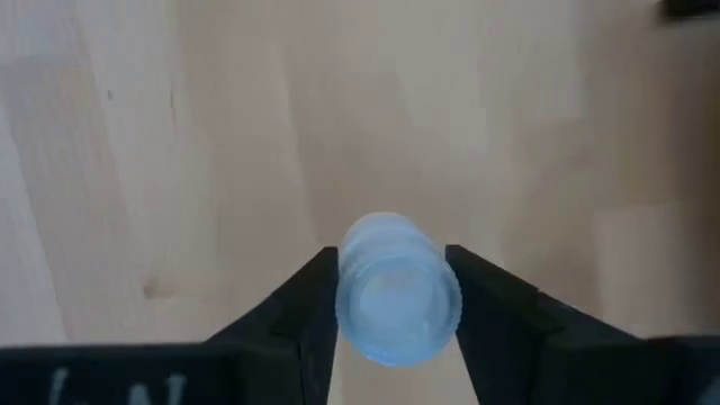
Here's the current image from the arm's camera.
(1) Depth estimate for the spot at x=204, y=169, please.
A) 86.6 cm
B) 18.4 cm
C) 187.8 cm
D) 39.9 cm
Solution: B
(2) Find the distance between the spot at x=599, y=66 and the camera.
A) 46.5 cm
B) 17.5 cm
C) 75.9 cm
D) 28.5 cm
Solution: B
(3) How far does the spot at x=442, y=177 lie from the point of view of this shot?
A) 18.2 cm
B) 9.4 cm
Solution: A
(4) How far does the spot at x=599, y=66 sit from the spot at x=190, y=303?
A) 39.2 cm
B) 23.6 cm
Solution: B
(5) Need depth of the spot at x=65, y=221 from the camera.
A) 2.9 cm
B) 10.2 cm
C) 18.9 cm
D) 5.5 cm
Solution: C
(6) Camera-to-spot at x=530, y=160 range?
A) 18.0 cm
B) 9.9 cm
Solution: A
(7) Is the camera more than 39 cm away from the spot at x=25, y=268?
A) No
B) Yes
Solution: A
